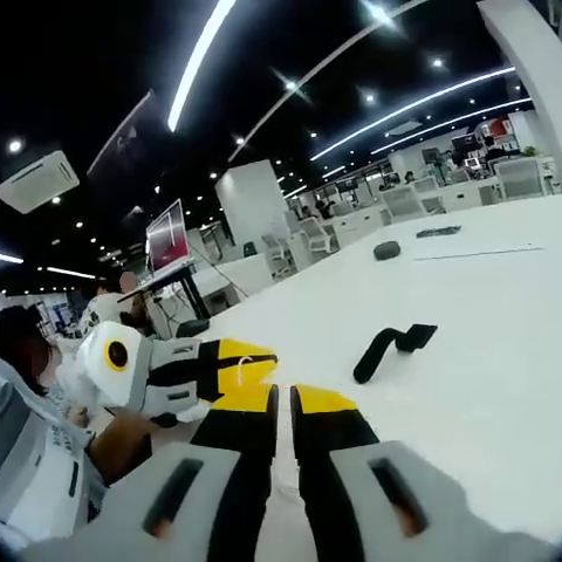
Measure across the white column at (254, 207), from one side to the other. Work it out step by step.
Physical size ≈ 123.9 cm
Edges: (226, 218), (282, 197)
Size in the image = √((282 - 226)² + (218 - 197)²) = 60 px
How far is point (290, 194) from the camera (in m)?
5.362
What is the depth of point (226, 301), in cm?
231.6
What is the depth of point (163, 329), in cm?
152.8
